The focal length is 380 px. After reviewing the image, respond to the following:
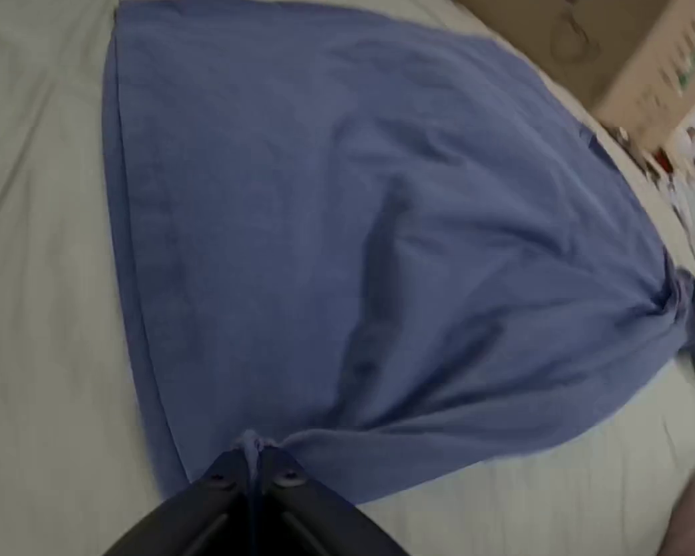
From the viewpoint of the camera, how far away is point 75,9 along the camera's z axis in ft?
0.846

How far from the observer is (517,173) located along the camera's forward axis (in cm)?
31.8

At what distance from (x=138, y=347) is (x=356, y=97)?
0.248 metres

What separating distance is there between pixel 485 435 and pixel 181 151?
0.229m

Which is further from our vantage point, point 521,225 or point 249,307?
point 521,225

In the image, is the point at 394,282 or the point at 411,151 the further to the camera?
the point at 411,151

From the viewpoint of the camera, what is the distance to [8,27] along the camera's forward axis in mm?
214

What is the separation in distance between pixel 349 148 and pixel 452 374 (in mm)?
156

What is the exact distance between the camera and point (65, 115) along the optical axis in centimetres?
16.9

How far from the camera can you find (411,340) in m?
0.189

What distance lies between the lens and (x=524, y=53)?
81.0 centimetres

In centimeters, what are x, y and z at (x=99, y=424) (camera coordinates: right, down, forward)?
(-8.6, 5.3, 10.8)

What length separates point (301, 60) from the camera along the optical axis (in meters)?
0.292

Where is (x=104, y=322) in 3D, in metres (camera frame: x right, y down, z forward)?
(-0.095, 0.017, 0.128)

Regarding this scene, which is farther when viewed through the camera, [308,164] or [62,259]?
[308,164]

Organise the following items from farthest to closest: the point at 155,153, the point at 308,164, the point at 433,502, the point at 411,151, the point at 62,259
the point at 411,151 → the point at 308,164 → the point at 155,153 → the point at 433,502 → the point at 62,259

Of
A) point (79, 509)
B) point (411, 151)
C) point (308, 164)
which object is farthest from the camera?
point (411, 151)

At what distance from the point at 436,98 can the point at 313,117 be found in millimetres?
146

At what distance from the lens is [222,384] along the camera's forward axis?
5.73 inches

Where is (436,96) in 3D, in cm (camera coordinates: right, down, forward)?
(9.0, -16.8, 33.2)

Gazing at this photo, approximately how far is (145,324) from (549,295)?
25.8cm

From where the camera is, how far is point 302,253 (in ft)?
0.635

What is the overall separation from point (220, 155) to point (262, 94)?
0.244 ft
